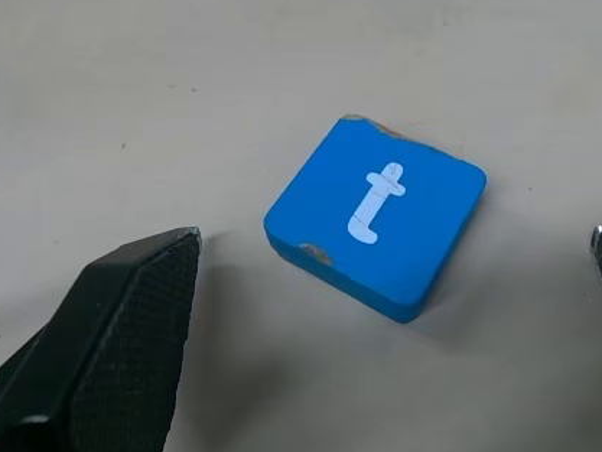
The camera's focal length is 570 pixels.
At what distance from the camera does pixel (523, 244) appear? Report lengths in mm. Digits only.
108
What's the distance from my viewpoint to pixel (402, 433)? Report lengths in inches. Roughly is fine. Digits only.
4
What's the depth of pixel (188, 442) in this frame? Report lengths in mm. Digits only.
96
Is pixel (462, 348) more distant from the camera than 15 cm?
No.
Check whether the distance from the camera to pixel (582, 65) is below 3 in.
No.
